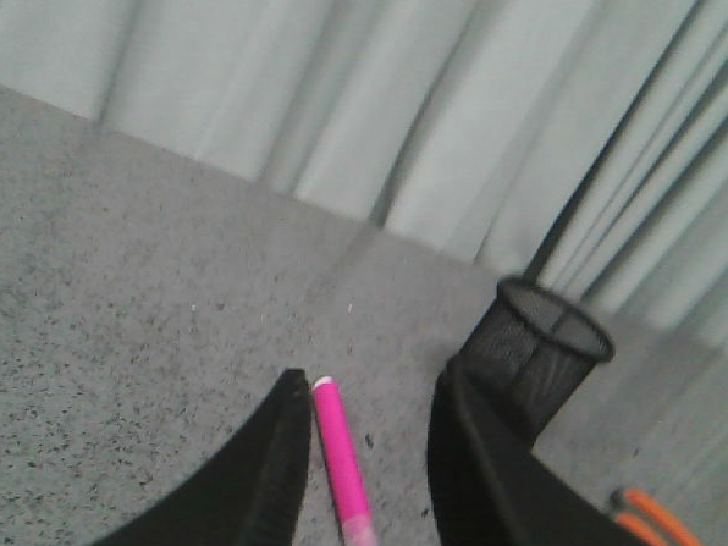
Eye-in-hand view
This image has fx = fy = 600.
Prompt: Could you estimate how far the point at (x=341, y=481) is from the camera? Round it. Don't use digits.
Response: Thirty-two centimetres.

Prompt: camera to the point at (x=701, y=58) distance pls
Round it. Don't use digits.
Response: Sixty-six centimetres.

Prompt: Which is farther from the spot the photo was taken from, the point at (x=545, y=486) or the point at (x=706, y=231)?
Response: The point at (x=706, y=231).

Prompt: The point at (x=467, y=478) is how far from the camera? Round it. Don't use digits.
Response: Nine centimetres.

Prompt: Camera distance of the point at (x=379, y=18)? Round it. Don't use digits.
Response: Fifty-five centimetres.

